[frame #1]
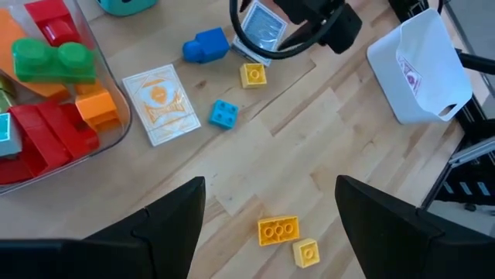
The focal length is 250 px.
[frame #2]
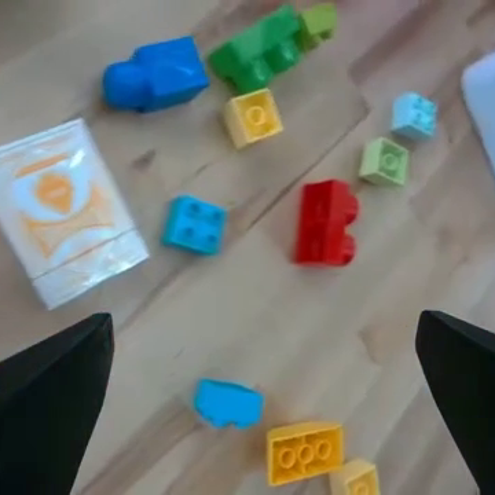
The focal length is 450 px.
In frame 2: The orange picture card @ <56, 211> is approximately 3 inches in width.
